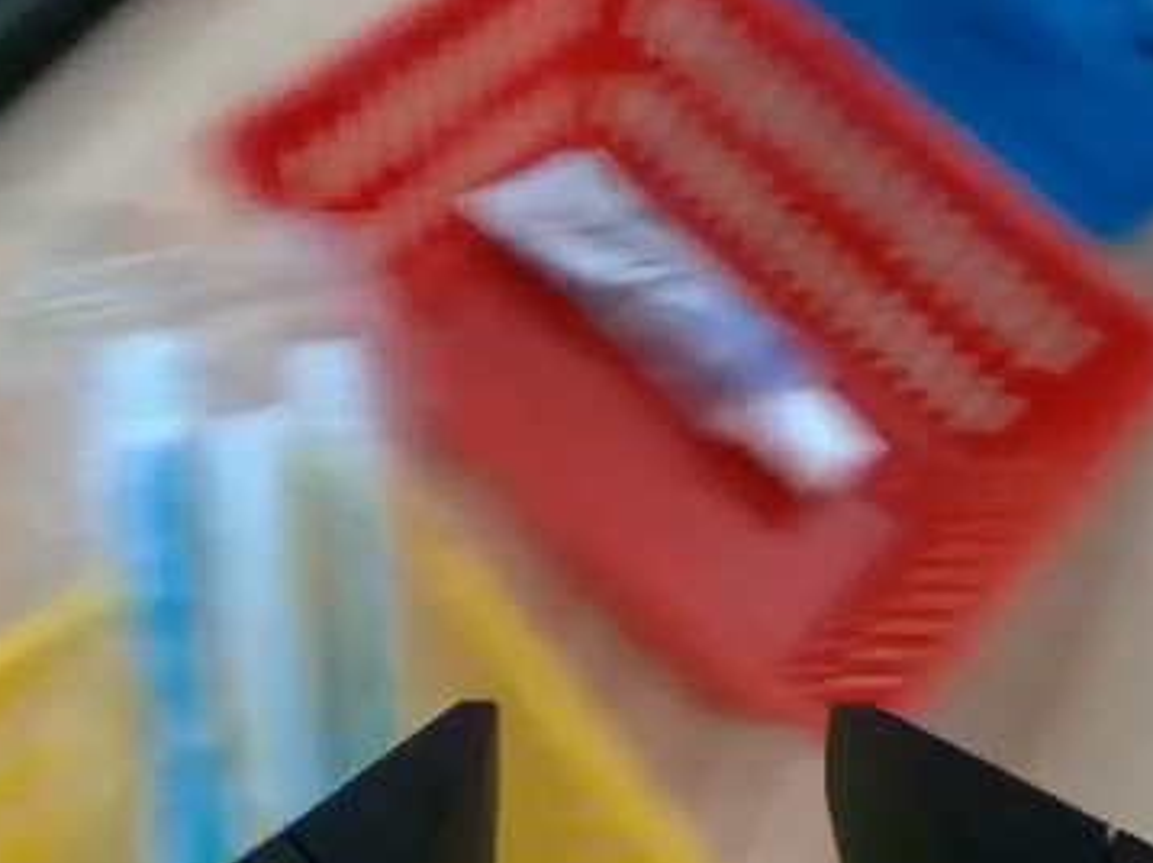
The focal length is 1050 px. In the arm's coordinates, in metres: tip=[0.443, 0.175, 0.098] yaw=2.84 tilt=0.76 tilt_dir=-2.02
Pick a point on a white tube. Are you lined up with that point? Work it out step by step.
White tube: at (665, 259)
Going straight down, the gripper lands at: (573, 860)
Gap right in the image ≈ 0.020 m
Gap up in the image ≈ 0.131 m
Image right, in the arm's axes = (cos(yaw), sin(yaw)) = (cos(2.84), sin(2.84)) = (-0.955, 0.297)
Image up, in the arm's axes = (-sin(yaw), cos(yaw)) = (-0.297, -0.955)
Move = gap right × image right + gap up × image up = 0.020 × (-0.955, 0.297) + 0.131 × (-0.297, -0.955) = (-0.058, -0.119) m
Goal = tip + move = (0.443, 0.175) + (-0.058, -0.119) = (0.385, 0.056) m
Length of the move = √((-0.058)² + (-0.119)²) = 0.132 m
Lined up (within 0.02 m)? 0.132 ≥ 0.02, so no
